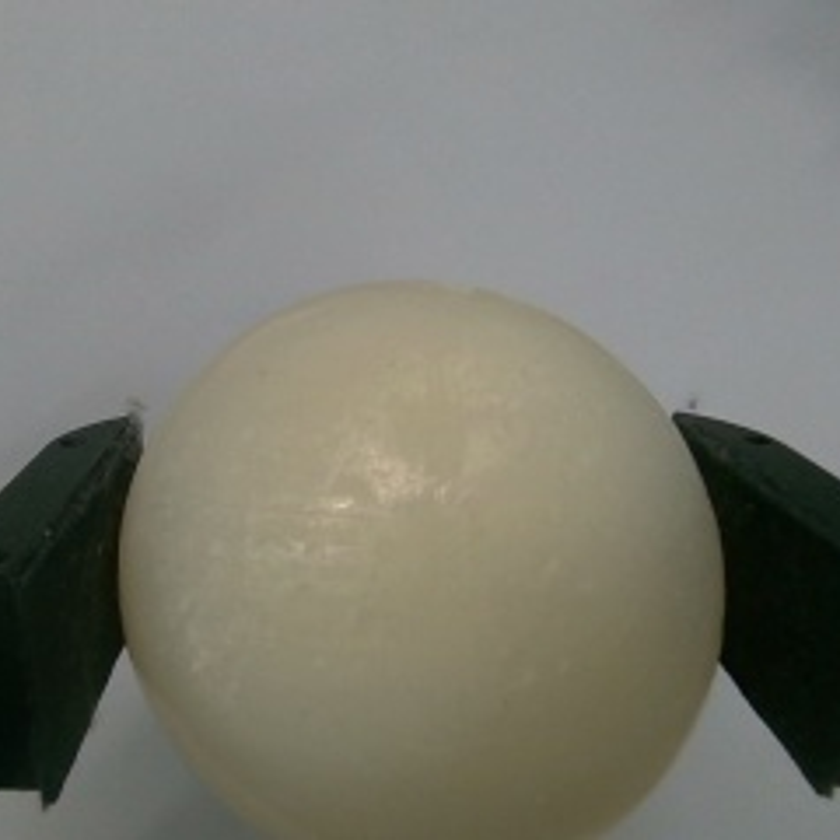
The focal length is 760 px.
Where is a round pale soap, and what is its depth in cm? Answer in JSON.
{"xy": [421, 554], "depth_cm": 6.9}
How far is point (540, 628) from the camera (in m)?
0.07
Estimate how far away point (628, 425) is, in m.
0.08
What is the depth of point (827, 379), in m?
0.17
